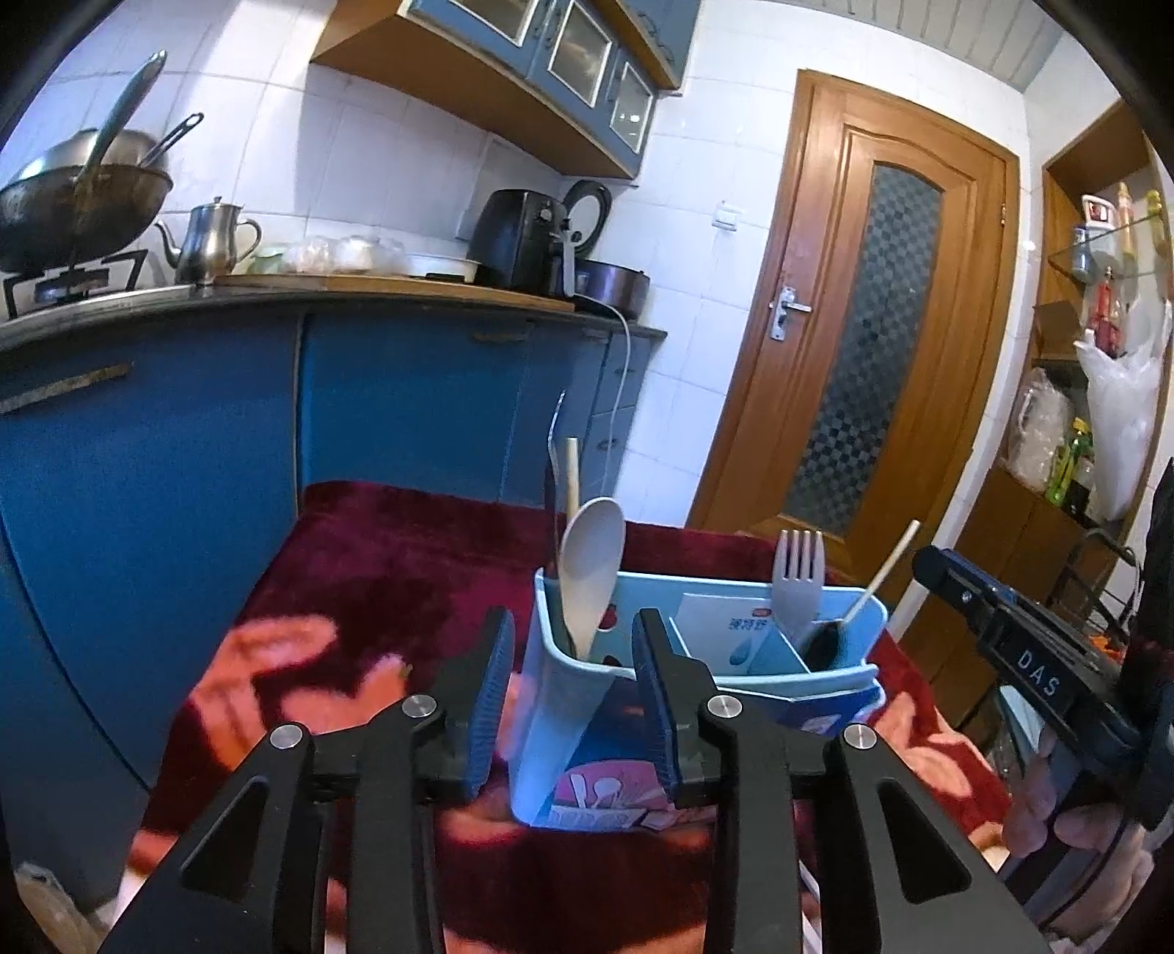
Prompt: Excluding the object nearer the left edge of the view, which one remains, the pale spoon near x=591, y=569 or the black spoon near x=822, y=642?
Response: the black spoon

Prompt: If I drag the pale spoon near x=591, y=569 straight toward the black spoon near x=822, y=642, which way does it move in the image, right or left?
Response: right

